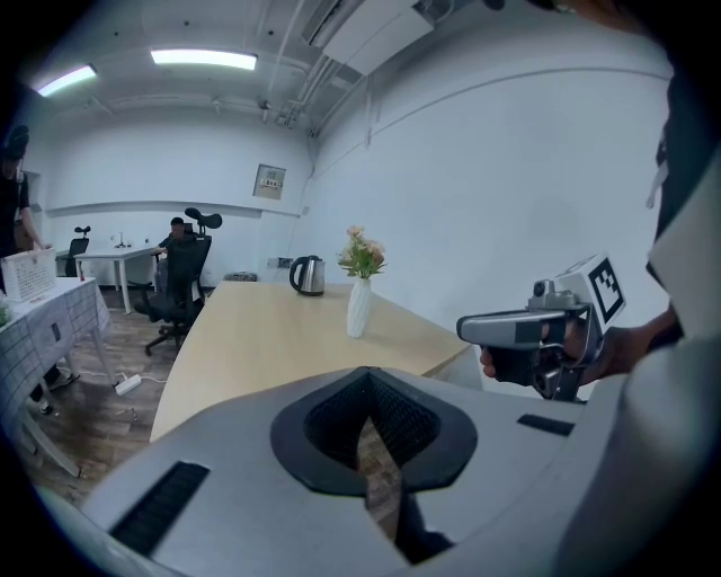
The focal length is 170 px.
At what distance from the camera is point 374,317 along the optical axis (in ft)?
2.53

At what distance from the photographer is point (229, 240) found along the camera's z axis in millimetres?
2248

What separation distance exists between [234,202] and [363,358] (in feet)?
9.74

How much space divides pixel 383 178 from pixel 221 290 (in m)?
1.27

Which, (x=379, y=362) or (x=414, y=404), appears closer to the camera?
(x=414, y=404)

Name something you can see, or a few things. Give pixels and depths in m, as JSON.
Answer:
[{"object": "wall sign", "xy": [269, 180], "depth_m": 2.262}, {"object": "kettle", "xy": [308, 273], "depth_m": 0.893}]

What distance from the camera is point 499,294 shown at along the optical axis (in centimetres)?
57.1

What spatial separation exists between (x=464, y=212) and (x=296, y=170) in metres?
2.84

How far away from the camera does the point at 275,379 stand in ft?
1.06

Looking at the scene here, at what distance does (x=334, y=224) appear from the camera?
176.2 centimetres

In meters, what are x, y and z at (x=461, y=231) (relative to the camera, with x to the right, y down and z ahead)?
(0.452, -0.258, 0.704)

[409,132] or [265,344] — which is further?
[409,132]

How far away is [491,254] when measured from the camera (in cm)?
59.5

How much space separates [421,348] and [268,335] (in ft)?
1.68

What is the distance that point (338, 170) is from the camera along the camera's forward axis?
5.688 ft

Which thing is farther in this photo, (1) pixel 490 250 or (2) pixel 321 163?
(2) pixel 321 163

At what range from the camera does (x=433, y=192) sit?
81.5 centimetres

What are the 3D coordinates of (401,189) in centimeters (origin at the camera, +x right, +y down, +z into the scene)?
(24.6, -63.1, 100.1)
